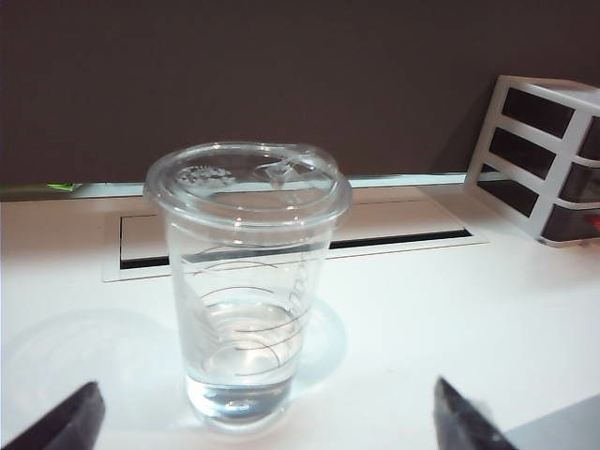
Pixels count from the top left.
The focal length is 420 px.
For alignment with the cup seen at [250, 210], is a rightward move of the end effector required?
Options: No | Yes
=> No
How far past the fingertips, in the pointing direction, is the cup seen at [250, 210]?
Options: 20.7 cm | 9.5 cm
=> 9.5 cm
